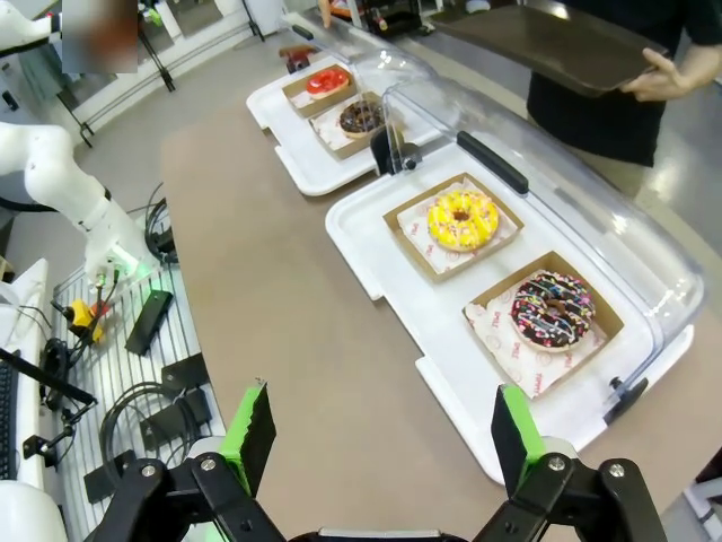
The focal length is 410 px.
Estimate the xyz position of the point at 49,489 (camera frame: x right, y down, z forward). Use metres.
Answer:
(-0.704, 0.464, 0.620)

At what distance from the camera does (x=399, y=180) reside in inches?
23.94

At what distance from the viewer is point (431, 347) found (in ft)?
1.530

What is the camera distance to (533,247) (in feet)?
1.655

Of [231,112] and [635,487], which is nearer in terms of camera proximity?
[635,487]

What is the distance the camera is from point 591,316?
0.398m

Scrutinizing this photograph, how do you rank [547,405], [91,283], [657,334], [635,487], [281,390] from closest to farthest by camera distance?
[635,487]
[657,334]
[547,405]
[281,390]
[91,283]

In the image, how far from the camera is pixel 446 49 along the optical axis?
2479 mm

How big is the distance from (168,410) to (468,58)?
2594 mm

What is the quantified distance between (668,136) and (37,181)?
257.4 cm

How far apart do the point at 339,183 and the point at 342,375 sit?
0.309 m

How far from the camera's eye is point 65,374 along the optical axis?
74.5 centimetres

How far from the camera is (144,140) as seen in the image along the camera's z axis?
2647 millimetres

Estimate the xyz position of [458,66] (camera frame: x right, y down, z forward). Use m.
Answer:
(0.578, -1.349, 2.303)

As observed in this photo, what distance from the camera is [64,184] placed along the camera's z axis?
2.085 feet

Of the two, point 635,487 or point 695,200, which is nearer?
point 635,487

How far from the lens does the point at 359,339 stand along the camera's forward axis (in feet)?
1.634

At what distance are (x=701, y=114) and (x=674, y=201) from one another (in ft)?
2.918

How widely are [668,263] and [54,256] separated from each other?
3.021 metres

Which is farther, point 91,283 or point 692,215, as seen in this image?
point 692,215

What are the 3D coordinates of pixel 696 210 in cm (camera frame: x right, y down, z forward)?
(150.1, -31.6, 141.5)

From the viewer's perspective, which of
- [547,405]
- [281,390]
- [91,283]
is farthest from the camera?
[91,283]

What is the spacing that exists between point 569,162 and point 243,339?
454 mm
